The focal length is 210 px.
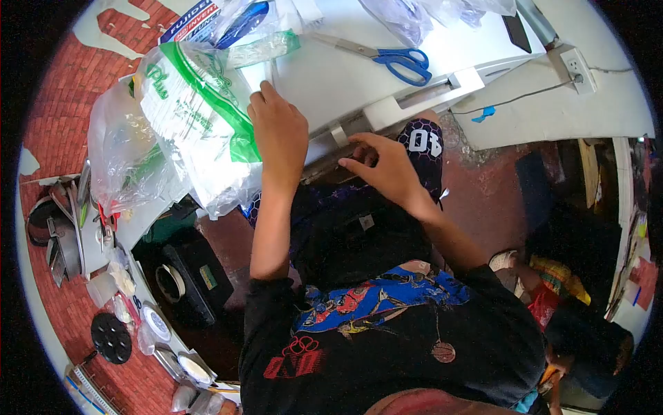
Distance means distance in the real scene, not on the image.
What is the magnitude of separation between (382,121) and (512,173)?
1.32 metres

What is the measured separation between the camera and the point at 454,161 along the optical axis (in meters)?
1.09

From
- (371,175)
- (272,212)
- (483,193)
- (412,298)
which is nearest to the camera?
(412,298)

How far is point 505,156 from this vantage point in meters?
1.04

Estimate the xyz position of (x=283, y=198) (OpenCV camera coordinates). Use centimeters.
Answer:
(-7.5, -1.8, 27.1)

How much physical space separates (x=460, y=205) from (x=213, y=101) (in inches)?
50.92

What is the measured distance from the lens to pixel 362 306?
0.27 metres

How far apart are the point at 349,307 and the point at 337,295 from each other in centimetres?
3.5

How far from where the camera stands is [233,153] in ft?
0.90

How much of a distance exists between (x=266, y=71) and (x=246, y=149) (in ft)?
0.45

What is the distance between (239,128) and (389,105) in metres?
0.25

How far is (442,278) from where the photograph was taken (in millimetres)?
271

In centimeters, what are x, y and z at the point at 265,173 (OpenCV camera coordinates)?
(-9.7, -5.0, 25.7)

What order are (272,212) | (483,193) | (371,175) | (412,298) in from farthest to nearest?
(483,193), (371,175), (272,212), (412,298)

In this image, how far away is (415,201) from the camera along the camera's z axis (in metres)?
0.29

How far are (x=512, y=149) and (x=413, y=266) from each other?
1.33 meters

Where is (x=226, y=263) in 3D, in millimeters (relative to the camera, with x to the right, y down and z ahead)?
(-786, 351, 1281)

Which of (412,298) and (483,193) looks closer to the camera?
(412,298)

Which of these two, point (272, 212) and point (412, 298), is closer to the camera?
point (412, 298)

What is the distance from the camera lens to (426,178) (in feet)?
1.57

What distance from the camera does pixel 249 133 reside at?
0.950 feet

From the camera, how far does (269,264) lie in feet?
1.02
